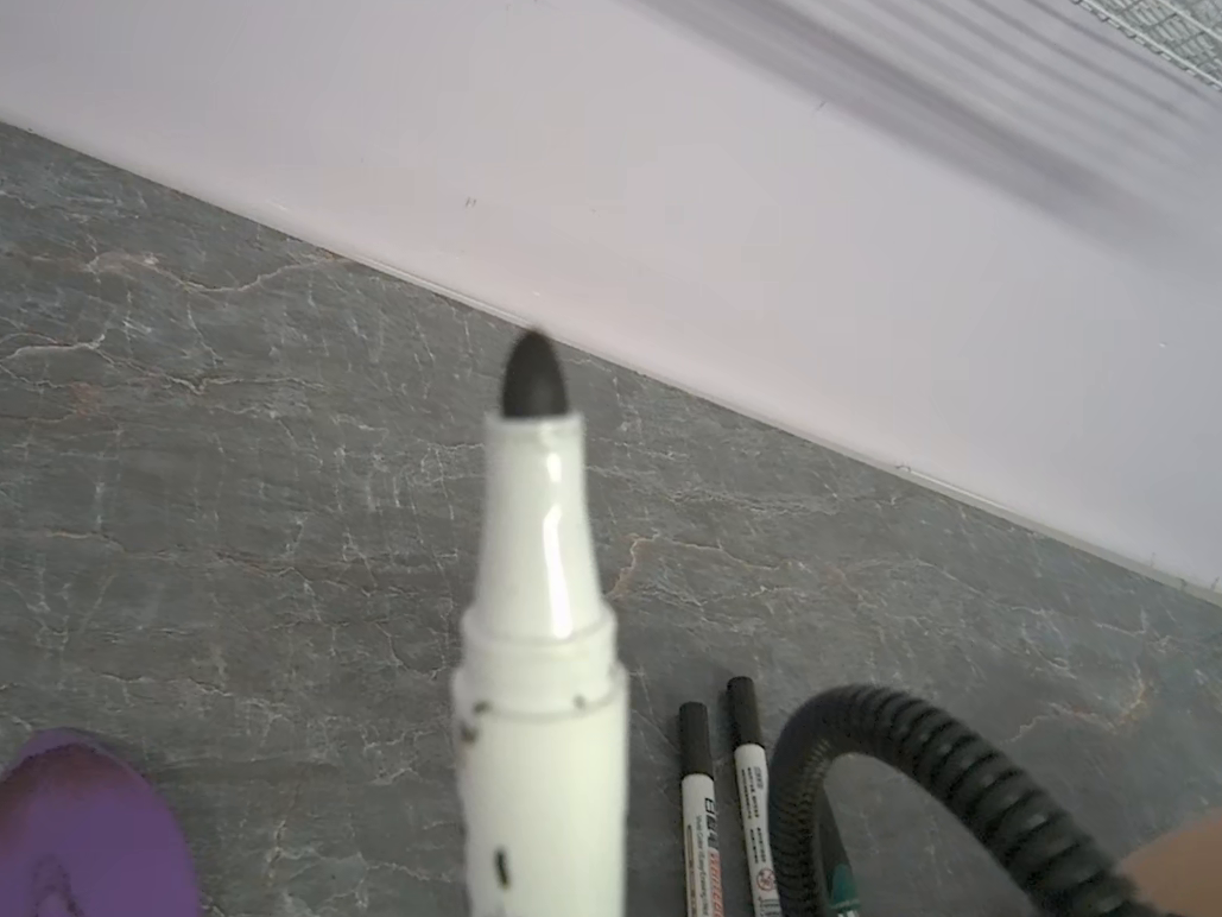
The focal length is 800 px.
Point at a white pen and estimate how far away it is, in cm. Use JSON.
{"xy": [540, 677], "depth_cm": 5.5}
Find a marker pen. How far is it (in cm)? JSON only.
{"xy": [698, 791], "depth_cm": 34.8}
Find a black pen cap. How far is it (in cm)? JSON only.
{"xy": [691, 712], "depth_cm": 37.2}
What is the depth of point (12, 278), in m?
0.367
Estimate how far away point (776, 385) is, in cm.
55.0
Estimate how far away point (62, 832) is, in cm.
24.0
